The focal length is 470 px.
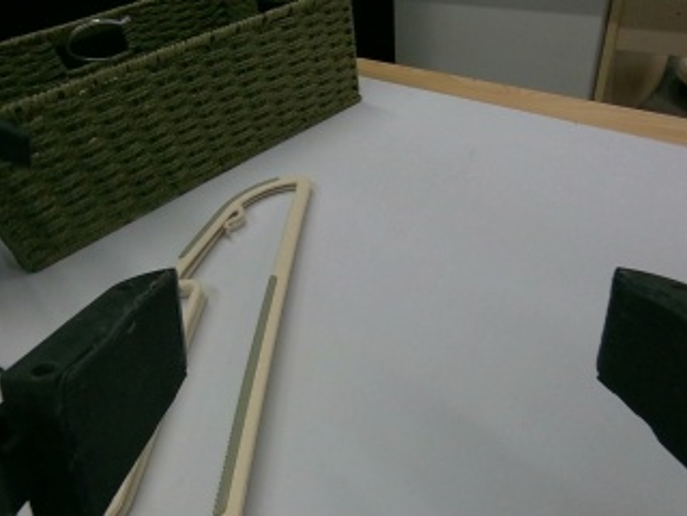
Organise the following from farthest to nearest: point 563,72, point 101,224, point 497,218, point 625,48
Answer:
point 563,72 > point 625,48 > point 101,224 > point 497,218

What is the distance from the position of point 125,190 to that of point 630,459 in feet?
1.284

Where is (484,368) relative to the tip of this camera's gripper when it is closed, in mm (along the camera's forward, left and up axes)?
(132, -64, -52)

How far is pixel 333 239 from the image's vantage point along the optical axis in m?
0.347

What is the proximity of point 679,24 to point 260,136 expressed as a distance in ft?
4.133

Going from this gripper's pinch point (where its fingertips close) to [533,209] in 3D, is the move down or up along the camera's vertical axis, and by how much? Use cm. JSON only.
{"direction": "up", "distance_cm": 4.2}

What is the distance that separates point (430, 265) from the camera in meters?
0.310

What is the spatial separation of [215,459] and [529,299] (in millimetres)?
193

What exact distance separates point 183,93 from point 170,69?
2.2 centimetres

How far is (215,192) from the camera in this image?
1.399 feet

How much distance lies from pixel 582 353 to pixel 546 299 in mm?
41

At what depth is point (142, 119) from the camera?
0.381 m

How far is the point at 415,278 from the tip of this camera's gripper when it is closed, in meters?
0.194

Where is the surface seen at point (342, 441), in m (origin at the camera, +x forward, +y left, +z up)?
(0.225, 0.000, -0.089)

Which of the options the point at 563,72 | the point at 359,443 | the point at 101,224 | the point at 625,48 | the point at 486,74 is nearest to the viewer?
the point at 359,443

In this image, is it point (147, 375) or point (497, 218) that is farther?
point (497, 218)

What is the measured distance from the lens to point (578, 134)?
407 mm

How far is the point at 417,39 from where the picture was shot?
5.220 ft

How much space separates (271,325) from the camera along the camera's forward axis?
0.279m

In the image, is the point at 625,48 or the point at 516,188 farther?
the point at 625,48

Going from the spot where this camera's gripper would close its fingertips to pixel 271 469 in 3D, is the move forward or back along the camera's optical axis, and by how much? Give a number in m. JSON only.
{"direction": "forward", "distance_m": 0.107}

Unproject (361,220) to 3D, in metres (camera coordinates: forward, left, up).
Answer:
(0.360, -0.014, 0.029)

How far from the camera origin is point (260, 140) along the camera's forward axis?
46.6 centimetres

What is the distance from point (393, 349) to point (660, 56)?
1.859 metres

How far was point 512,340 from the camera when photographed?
0.254 meters

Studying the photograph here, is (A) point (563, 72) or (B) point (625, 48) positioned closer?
(B) point (625, 48)

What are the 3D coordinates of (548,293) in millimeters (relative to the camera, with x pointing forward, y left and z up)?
(276, -122, -21)
